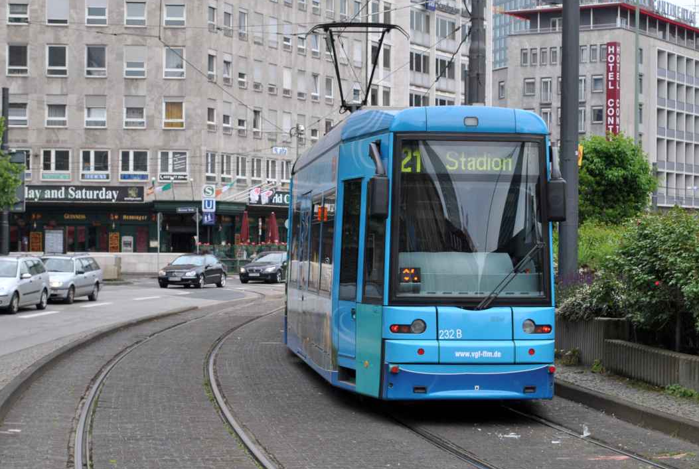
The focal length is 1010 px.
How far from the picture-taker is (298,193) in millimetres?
14997

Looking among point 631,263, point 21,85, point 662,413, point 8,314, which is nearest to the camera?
point 662,413

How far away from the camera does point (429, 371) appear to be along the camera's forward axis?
951cm

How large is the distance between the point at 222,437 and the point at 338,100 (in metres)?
61.1

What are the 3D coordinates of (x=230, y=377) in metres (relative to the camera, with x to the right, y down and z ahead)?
(-1.57, 1.87, 13.33)

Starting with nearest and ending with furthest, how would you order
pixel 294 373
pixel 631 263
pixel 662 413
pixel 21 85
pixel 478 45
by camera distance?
pixel 662 413 → pixel 631 263 → pixel 294 373 → pixel 478 45 → pixel 21 85

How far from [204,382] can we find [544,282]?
4971mm

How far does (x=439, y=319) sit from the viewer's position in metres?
9.53

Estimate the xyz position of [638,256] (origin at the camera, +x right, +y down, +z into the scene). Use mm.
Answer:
(3215, 243, 11209)

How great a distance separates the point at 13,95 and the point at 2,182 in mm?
24990

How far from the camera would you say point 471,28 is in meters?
17.0

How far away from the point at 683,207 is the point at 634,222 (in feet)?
2.02

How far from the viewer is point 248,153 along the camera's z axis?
63092 mm

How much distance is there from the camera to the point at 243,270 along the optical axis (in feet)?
159

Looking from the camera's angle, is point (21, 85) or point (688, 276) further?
point (21, 85)

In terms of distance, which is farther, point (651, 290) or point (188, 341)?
point (188, 341)

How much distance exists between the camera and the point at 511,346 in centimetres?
958

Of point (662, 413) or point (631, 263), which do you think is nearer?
point (662, 413)

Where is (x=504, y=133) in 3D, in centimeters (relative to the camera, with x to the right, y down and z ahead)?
(152, -99, 990)

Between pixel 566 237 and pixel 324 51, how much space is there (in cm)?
5622

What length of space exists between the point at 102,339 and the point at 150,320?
203 inches

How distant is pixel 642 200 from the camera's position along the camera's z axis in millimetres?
31124

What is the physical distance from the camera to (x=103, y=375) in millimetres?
13558
